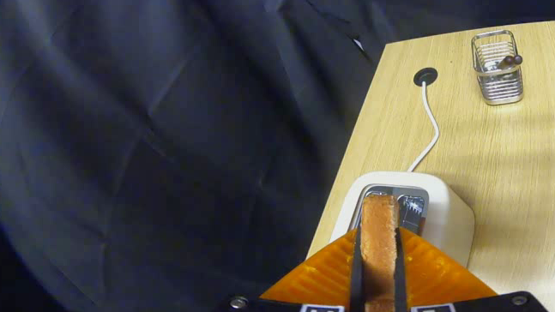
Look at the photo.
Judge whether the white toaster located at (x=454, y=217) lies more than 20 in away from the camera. No.
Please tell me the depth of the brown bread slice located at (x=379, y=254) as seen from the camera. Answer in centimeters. 11.3 cm.
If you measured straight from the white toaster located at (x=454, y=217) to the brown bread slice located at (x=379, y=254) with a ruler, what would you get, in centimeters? 16.9 cm.
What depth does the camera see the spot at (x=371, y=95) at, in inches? 23.5 in.
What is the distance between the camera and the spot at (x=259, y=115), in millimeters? 838 mm.
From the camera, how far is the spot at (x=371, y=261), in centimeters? 11.2 cm.
